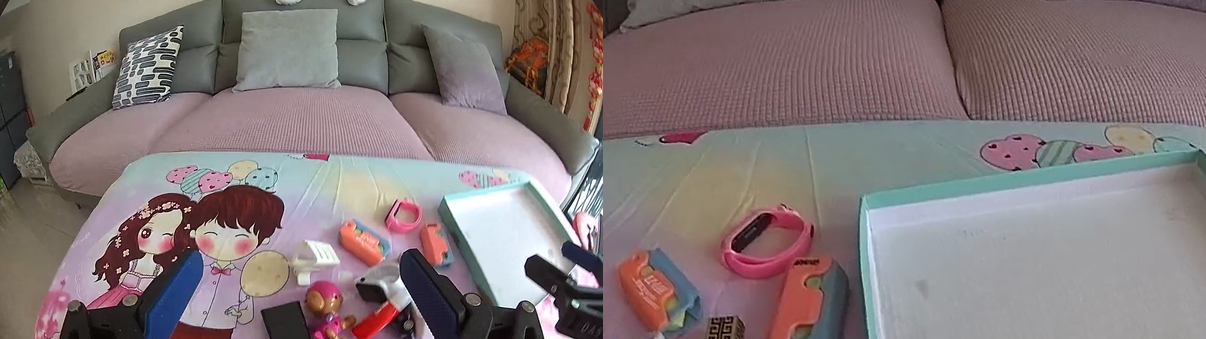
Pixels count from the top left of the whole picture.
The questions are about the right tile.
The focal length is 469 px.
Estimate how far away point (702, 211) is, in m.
0.377
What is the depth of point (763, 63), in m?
0.593
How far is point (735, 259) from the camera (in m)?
0.316
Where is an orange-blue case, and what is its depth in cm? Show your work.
Position in the image: (808, 313)
Opposite edges: (778, 302), (844, 321)
Span in the image = sqrt((844 - 778)^2 + (321 - 302)^2) = 69 px
Physical span ≈ 4.1 cm
Depth = focal length * physical span / span in the image = 469 * 4.1 / 69 = 27.9 cm
